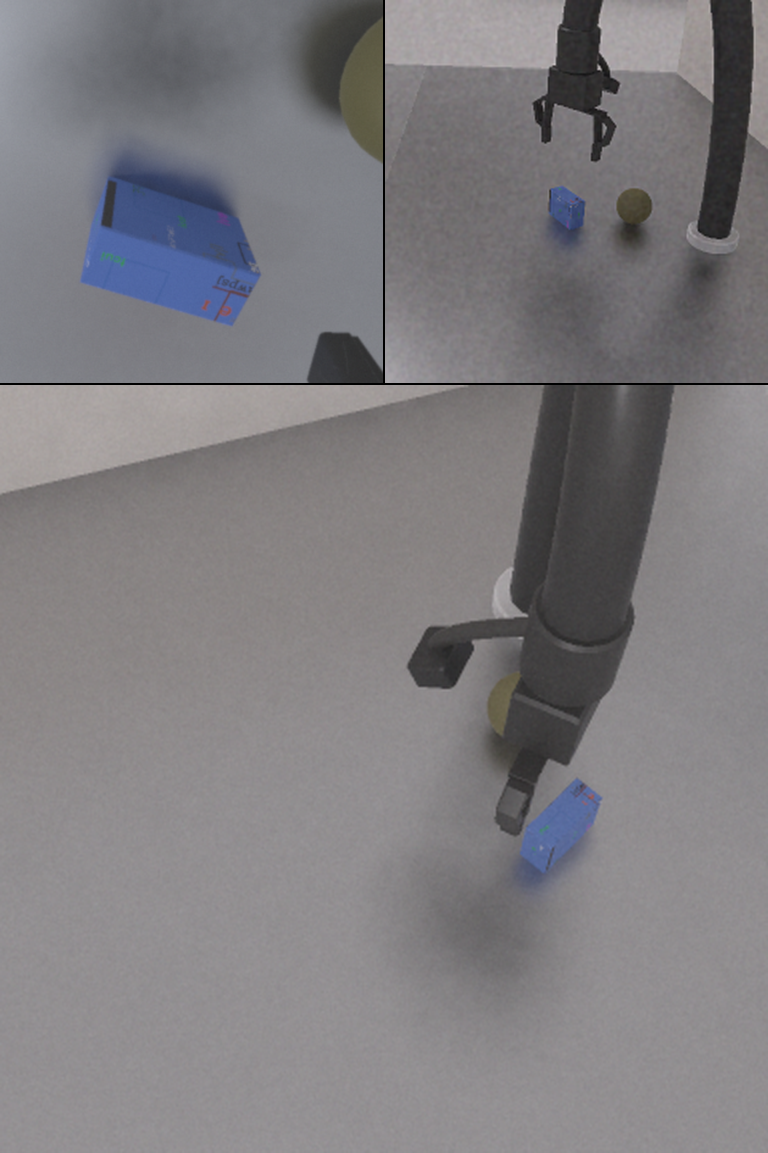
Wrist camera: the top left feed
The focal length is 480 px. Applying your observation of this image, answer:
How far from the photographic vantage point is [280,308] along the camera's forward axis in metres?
0.28

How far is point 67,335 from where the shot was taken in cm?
27.2

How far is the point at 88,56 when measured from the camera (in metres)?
0.21

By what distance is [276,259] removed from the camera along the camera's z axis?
263mm

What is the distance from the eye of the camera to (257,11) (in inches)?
8.24

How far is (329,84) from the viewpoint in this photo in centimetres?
22.6

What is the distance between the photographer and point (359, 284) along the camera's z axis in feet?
0.90
